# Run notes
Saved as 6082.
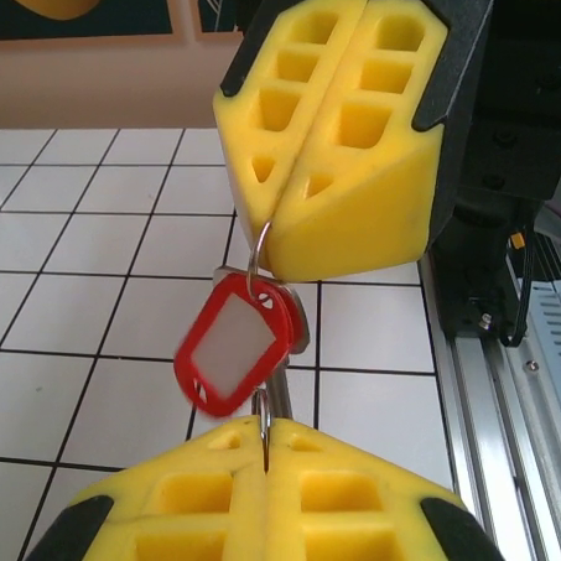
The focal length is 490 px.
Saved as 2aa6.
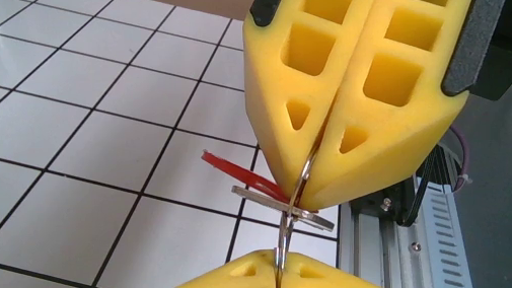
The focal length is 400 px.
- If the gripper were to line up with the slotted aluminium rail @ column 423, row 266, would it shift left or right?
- right
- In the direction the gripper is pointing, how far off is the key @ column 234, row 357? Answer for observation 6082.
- 1.4 cm
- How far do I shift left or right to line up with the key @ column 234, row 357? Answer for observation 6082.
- left 0.6 cm
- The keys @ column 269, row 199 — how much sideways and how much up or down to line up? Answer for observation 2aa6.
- left 0.1 cm / up 1.9 cm
